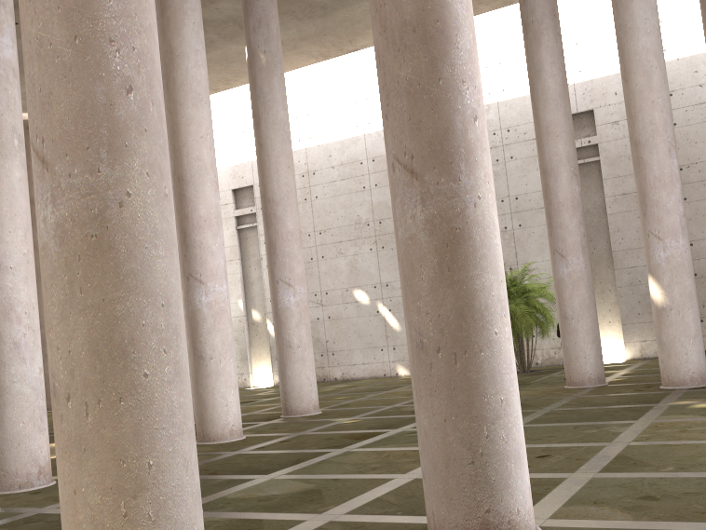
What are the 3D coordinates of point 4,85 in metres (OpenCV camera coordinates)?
(-4.79, -2.47, 11.19)

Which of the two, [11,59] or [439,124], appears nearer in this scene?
[439,124]

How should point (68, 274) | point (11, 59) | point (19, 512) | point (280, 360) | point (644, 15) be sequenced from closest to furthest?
point (68, 274), point (19, 512), point (11, 59), point (644, 15), point (280, 360)

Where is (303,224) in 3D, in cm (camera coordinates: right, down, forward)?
(-176, -144, 2911)

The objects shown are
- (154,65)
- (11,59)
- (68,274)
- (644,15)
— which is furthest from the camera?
(644,15)

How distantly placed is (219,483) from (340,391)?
44.7 feet

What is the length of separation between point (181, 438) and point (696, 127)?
21.9 metres

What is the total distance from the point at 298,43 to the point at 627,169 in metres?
10.4

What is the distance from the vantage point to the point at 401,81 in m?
6.24

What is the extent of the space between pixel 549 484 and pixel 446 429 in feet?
7.85

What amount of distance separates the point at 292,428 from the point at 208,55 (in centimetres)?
1424

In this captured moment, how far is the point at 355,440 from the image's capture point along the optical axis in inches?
492

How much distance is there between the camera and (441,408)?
19.8 feet

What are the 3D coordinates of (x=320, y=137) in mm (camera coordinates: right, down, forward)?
(-1126, -4443, 28841)

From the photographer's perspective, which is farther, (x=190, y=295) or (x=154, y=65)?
(x=190, y=295)

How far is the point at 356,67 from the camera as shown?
1122 inches

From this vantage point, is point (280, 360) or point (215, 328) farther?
point (280, 360)

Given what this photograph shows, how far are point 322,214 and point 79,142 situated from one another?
79.6 ft

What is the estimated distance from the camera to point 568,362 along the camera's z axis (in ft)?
57.4

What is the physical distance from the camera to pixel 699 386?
49.8ft

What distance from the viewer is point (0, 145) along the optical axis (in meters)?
11.0

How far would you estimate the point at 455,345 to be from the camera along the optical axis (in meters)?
6.01

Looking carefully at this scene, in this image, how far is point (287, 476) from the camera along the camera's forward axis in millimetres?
9805
